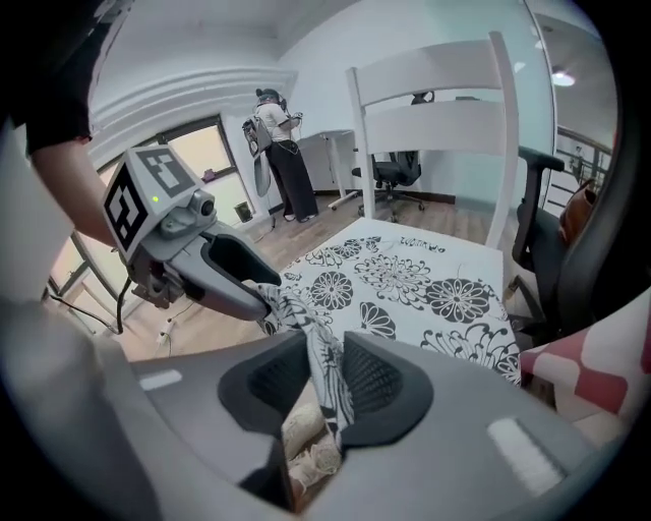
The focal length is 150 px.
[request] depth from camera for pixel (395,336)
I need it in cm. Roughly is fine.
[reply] 17 centimetres
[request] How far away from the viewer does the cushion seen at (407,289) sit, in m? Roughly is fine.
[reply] 0.22 metres
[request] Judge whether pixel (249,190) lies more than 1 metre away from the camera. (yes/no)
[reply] yes
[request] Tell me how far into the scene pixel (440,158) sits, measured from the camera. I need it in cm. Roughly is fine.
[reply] 117 centimetres
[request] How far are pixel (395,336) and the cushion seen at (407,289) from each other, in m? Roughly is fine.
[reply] 0.08 metres
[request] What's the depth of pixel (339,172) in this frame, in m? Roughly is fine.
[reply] 1.79 metres
